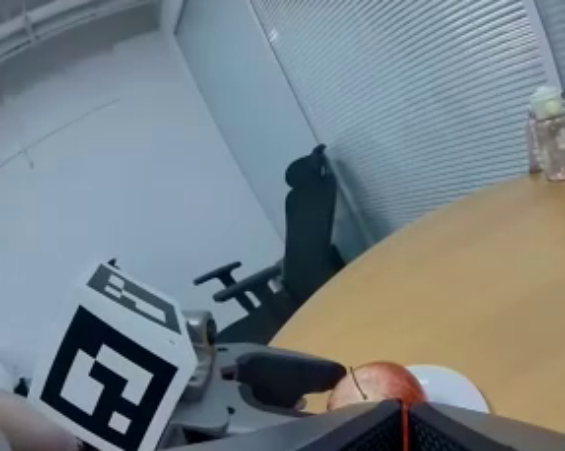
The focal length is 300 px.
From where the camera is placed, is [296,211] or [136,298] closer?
[136,298]

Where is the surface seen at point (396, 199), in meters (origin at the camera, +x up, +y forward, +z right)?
(0.113, 1.170, 0.459)

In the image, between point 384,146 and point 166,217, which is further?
point 166,217

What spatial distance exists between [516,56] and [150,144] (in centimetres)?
222.9

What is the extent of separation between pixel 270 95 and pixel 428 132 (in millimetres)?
907

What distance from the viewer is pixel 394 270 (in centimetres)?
47.2

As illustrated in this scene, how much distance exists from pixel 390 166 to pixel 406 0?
0.589 m

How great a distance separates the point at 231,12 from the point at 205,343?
175.6 cm

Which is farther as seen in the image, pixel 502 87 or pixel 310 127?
pixel 310 127

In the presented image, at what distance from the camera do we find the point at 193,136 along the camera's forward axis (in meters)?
2.260

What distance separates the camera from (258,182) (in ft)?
7.039

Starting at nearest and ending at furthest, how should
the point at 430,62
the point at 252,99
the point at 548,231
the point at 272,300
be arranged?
1. the point at 548,231
2. the point at 430,62
3. the point at 272,300
4. the point at 252,99

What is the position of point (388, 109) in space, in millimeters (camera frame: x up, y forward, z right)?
(423, 988, 350)

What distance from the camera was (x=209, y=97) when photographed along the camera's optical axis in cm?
214.4

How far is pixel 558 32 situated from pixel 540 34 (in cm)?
4.4

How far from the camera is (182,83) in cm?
225.1

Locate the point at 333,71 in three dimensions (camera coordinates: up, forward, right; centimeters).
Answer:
(60.4, 112.1, 16.5)

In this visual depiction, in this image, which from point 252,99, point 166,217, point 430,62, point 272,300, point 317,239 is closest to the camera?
point 430,62

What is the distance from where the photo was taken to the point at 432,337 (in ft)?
0.905

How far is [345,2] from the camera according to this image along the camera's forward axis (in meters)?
0.922

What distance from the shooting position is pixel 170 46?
2241 mm

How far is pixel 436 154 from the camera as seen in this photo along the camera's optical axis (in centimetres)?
91.0

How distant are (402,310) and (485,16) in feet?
2.568
